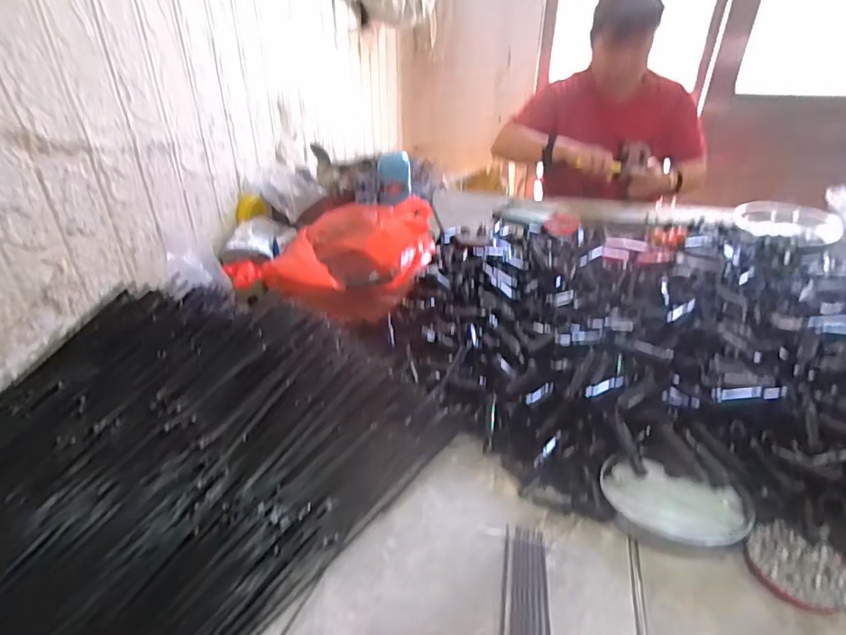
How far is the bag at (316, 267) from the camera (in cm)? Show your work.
Edge pixels: (241, 291), (423, 198)
Real span ≈ 35.3 cm
Span in the image = √((423 - 241)² + (291 - 198)²) = 204 px
Focal length ≈ 510 px
Depth = focal length · real span / span in the image = 510 · 35.3 / 204 = 88.2 cm
